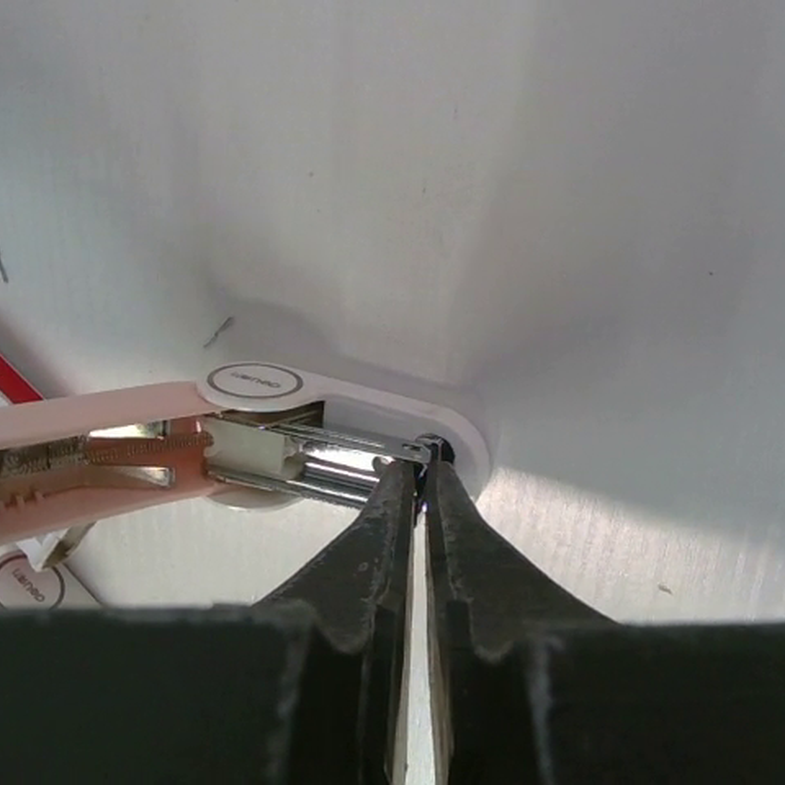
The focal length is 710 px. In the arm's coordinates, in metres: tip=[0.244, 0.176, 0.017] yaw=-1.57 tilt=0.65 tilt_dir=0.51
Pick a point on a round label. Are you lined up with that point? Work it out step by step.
Round label: pixel (251, 380)
Where the gripper would land if it went straight down: (440, 449)
Gap right in the picture ≈ -0.039 m
Gap up in the picture ≈ 0.017 m
Picture right, in the arm's axes = (cos(yaw), sin(yaw)) = (cos(-1.57), sin(-1.57)) = (0.001, -1.000)
Picture up, in the arm's axes = (-sin(yaw), cos(yaw)) = (1.000, 0.001)
Move = gap right * picture right + gap up * picture up = -0.039 * (0.001, -1.000) + 0.017 * (1.000, 0.001) = (0.017, 0.039) m
New position = tip + move = (0.244, 0.176) + (0.017, 0.039) = (0.261, 0.215) m
Distance to move = sqrt(0.017^2 + 0.039^2) = 0.043 m
Lined up (within 0.02 m)? 0.043 >= 0.02, so no
